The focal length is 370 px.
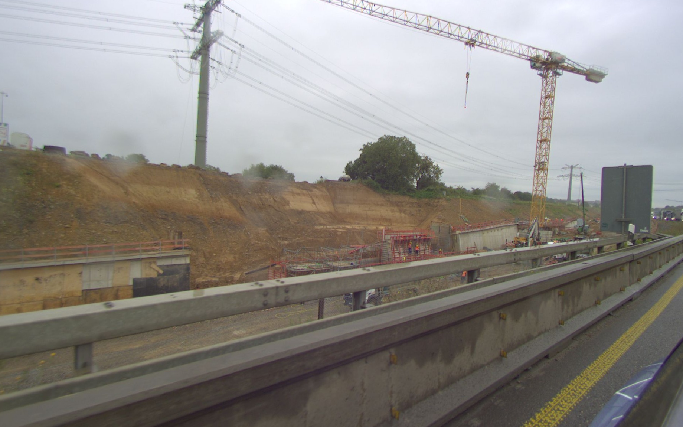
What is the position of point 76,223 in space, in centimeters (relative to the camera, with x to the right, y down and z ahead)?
(-2507, 92, 3416)

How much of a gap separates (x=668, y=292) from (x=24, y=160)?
51.1m

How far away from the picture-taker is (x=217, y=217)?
5486cm

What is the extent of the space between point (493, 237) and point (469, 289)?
41.2 meters

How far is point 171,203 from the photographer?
53026mm

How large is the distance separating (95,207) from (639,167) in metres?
42.7

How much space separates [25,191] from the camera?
34878 mm

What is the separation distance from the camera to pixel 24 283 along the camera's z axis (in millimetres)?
27589

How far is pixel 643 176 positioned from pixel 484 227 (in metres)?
66.9

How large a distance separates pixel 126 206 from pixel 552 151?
6769 centimetres

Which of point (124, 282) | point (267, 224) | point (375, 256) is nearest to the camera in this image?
point (124, 282)

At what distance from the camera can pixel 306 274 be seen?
50.5 m

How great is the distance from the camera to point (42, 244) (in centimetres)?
3086

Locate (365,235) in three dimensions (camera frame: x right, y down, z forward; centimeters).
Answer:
(457, 411, 6992)

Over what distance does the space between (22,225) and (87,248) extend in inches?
220

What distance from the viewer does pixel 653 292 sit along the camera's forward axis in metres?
7.28

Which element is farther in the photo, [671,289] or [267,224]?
[267,224]

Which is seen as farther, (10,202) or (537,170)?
(537,170)

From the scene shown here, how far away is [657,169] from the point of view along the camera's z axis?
11.2 m

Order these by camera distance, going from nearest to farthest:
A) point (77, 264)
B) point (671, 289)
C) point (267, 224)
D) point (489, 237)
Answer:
point (671, 289) < point (77, 264) < point (267, 224) < point (489, 237)

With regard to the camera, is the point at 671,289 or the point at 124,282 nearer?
the point at 671,289

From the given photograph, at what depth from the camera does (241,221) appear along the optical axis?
57.3 metres

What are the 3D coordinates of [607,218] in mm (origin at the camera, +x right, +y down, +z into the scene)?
(8515, 166, 12048)
